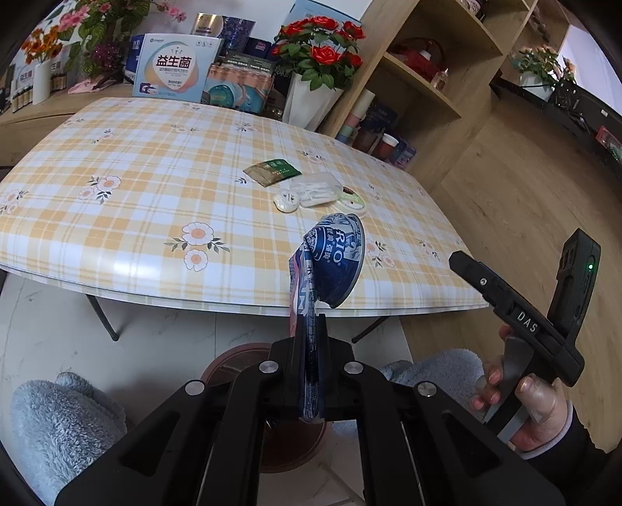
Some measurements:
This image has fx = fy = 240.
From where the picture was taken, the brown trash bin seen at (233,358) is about 16.6 inches away.
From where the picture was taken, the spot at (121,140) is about 11.8 inches away.
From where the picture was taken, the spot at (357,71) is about 22.5 inches away.
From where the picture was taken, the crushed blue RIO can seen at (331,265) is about 5.1 inches away.
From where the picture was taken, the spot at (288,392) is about 2.7 inches away.
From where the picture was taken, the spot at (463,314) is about 28.7 inches away.
